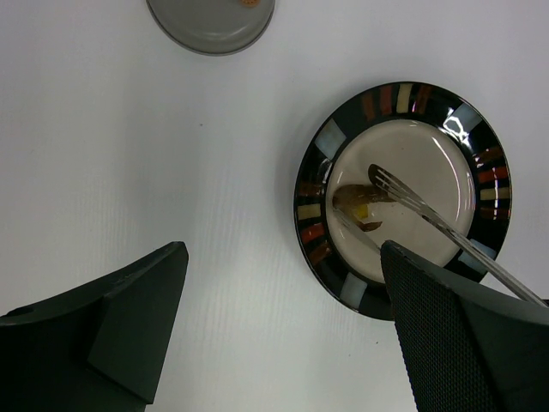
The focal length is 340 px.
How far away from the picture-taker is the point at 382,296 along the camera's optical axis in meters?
0.319

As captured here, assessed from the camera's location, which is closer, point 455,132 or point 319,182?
point 319,182

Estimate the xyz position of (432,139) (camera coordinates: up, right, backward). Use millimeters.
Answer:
(65, 150, -324)

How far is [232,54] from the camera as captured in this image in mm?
293

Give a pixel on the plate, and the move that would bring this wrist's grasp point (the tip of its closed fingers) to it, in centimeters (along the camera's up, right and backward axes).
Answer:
[313, 215], offset (1.2, 3.0, -15.0)

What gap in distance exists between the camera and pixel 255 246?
1.021ft

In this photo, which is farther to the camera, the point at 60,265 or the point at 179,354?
the point at 179,354

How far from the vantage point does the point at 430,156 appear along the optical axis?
0.327 metres

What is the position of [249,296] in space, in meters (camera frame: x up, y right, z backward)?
(-0.084, -0.028, -0.314)

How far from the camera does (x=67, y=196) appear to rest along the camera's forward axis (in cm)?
27.8

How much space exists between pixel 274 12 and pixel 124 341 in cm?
29.6

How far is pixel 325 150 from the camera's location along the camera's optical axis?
0.968 feet

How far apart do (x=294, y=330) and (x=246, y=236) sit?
0.342 feet

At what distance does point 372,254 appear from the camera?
323mm

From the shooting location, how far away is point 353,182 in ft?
1.030

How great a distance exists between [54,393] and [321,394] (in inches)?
12.63

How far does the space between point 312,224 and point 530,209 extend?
25.7 cm

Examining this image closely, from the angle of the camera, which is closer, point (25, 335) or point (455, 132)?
point (25, 335)

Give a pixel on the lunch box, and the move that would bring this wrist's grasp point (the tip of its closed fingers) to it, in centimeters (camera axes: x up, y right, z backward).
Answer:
(210, 21), offset (17.0, -5.7, -12.2)
